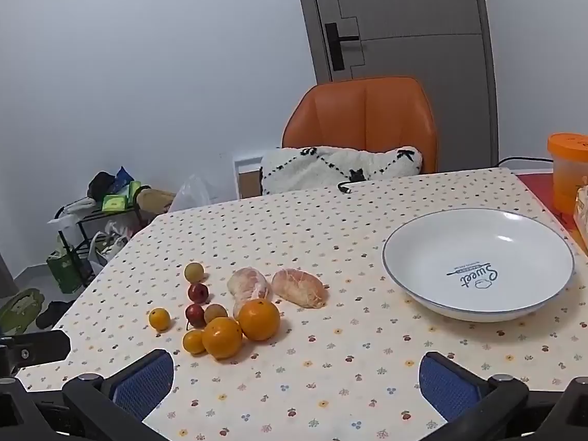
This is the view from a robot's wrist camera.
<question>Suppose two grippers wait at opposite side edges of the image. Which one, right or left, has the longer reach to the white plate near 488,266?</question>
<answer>left</answer>
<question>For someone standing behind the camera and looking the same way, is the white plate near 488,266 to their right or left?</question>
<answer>right</answer>
